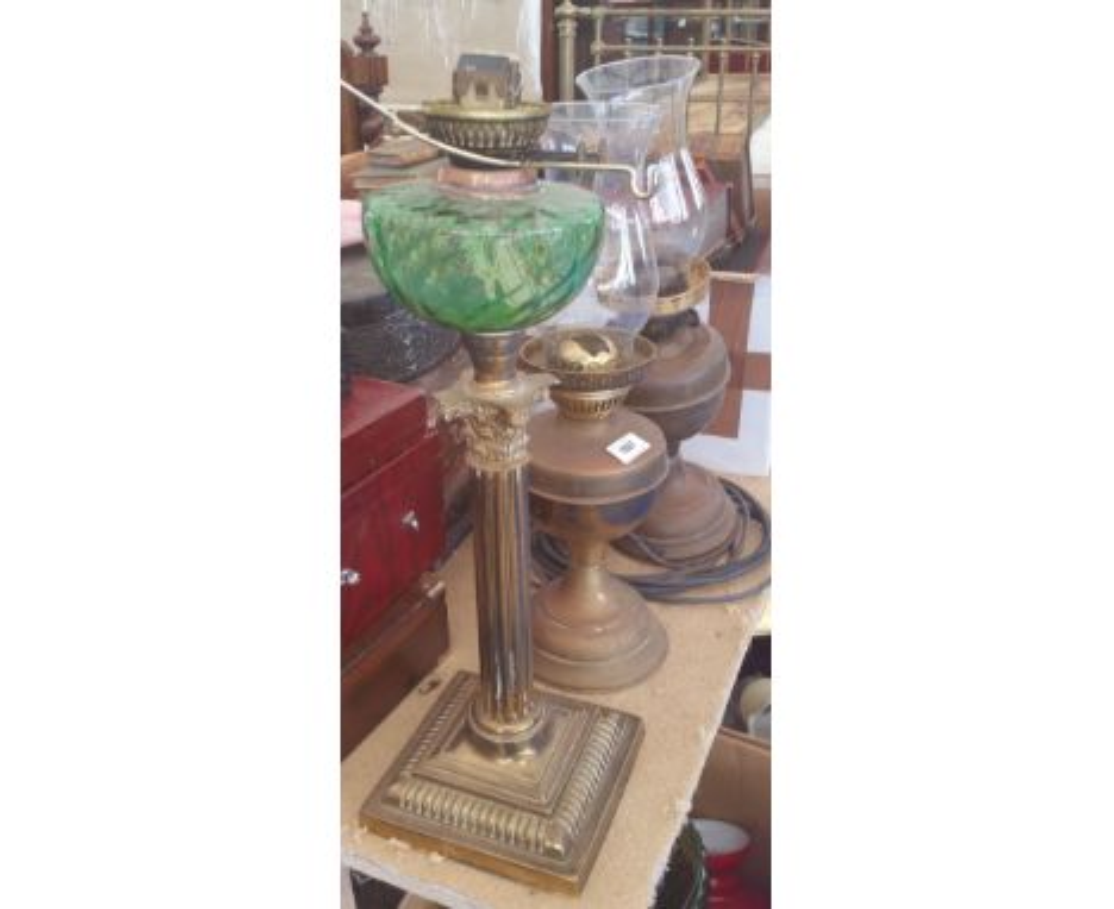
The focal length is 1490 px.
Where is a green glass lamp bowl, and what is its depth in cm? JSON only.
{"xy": [484, 251], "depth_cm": 91.3}
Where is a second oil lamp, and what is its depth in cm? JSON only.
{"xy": [593, 422], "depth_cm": 123.0}
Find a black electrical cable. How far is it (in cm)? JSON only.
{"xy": [684, 569], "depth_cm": 143.6}
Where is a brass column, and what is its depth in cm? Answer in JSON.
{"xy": [501, 531], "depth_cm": 105.8}
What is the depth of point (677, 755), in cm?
120.1
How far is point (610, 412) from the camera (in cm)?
123.7
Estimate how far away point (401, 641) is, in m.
1.238
